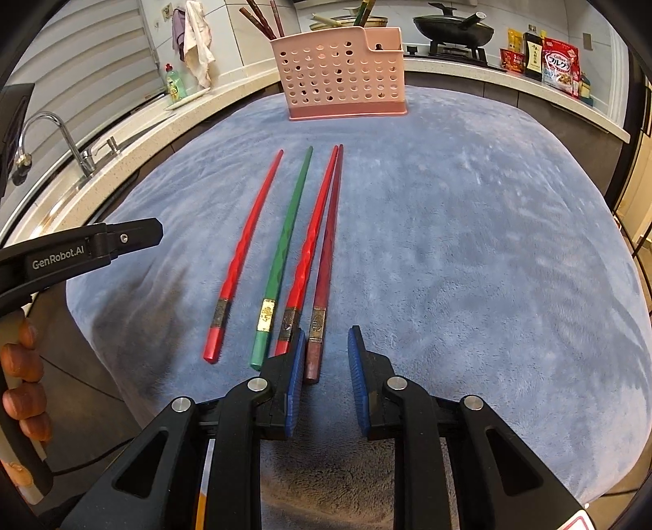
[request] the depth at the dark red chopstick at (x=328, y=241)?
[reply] 0.167 metres
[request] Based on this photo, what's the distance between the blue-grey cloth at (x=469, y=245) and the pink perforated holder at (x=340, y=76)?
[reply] 0.295 metres
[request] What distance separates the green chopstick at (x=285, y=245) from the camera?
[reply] 0.166 metres
